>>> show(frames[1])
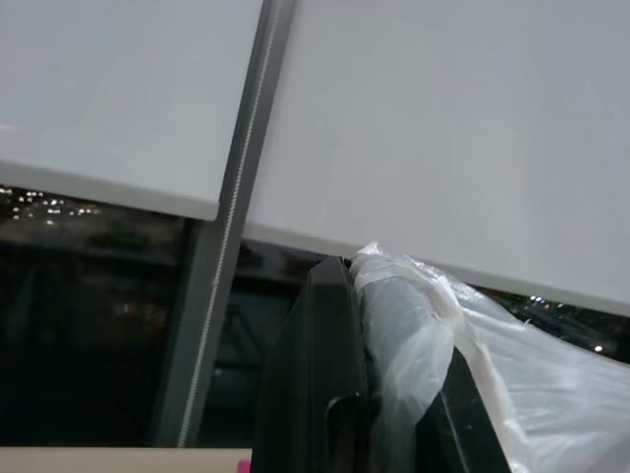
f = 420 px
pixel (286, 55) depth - 65.4 centimetres.
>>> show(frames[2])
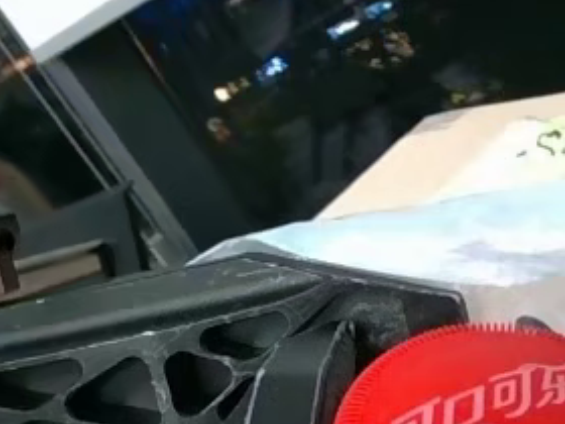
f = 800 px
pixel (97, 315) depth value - 10.2 centimetres.
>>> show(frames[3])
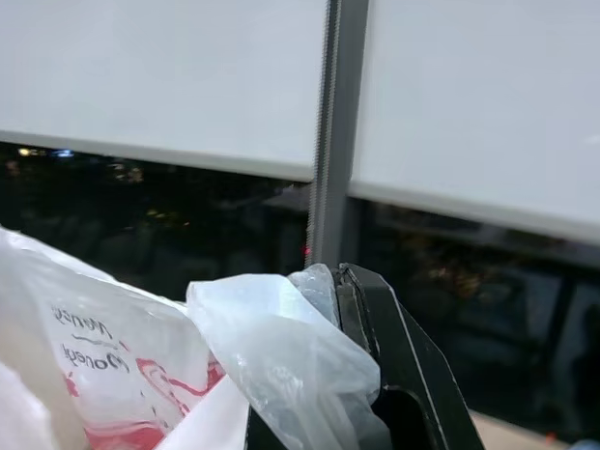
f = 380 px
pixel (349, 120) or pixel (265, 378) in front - Pixel (265, 378).
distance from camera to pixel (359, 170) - 72.4 centimetres.
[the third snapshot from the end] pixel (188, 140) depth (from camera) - 60.9 centimetres.
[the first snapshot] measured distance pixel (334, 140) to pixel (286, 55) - 15.4 centimetres.
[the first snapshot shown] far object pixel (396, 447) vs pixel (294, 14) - Pixel (294, 14).
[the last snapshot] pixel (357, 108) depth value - 69.0 centimetres.
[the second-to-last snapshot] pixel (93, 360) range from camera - 10.2 centimetres.
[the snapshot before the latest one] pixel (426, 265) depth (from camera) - 10.6 centimetres.
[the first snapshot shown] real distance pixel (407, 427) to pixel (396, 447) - 0.4 centimetres.
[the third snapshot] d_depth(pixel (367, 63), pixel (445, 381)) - 59.2 centimetres.
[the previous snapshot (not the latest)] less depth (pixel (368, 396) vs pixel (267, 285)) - Pixel (368, 396).
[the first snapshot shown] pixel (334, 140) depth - 70.0 centimetres.
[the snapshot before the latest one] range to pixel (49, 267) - 14.9 centimetres.
